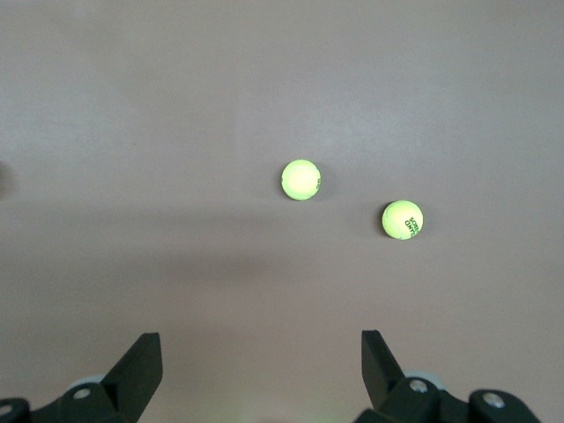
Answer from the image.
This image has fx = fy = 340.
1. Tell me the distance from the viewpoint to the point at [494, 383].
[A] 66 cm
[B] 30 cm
A
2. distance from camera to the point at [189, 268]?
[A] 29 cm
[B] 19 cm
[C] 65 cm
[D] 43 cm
C
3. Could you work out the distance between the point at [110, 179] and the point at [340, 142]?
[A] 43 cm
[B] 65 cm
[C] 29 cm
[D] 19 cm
A
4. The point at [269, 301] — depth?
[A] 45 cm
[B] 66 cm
B
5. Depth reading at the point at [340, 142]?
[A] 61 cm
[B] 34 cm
A
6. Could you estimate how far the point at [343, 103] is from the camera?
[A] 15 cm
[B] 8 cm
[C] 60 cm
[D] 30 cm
C
